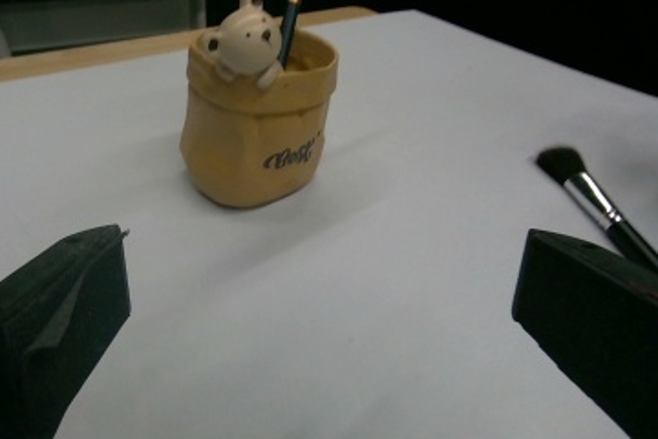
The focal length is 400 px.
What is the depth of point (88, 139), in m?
0.26
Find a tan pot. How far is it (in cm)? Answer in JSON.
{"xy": [254, 130], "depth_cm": 19.1}
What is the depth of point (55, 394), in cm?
6.2
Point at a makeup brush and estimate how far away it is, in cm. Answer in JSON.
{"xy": [560, 161], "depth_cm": 27.5}
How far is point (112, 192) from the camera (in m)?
0.23
